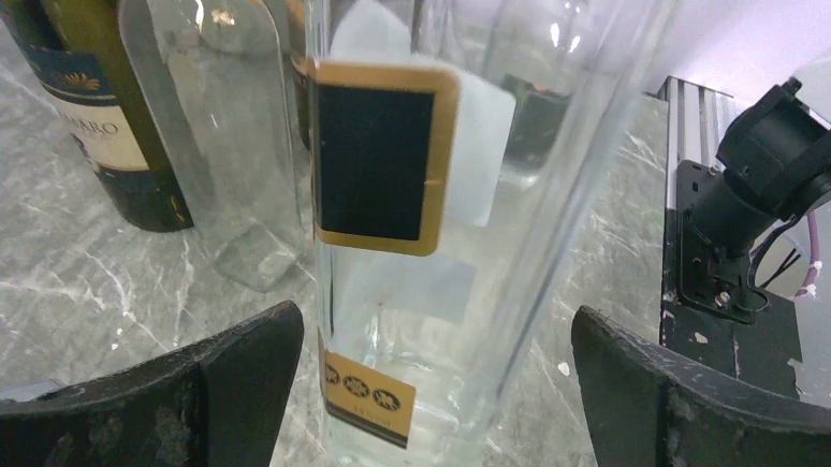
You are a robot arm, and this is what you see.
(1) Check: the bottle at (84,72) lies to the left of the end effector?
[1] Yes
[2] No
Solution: [1]
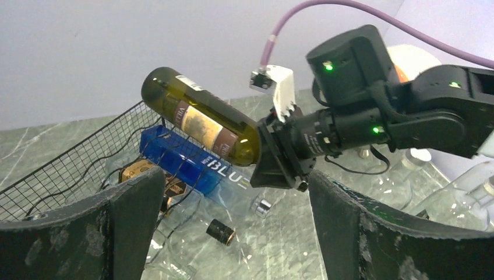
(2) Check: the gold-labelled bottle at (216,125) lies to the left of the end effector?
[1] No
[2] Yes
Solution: [2]
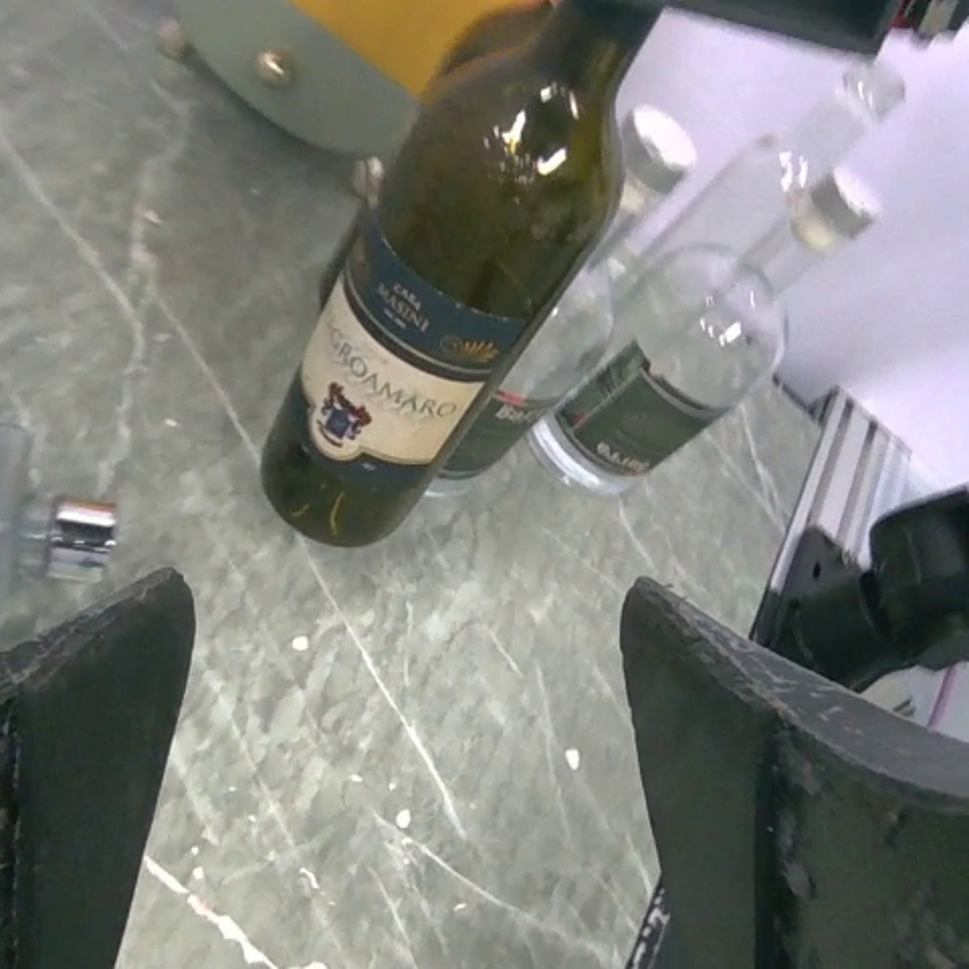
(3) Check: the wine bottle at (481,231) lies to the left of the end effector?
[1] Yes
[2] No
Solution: [2]
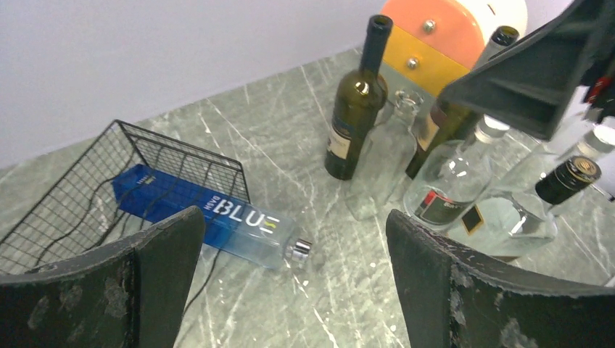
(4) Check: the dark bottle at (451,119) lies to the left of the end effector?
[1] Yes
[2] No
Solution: [2]
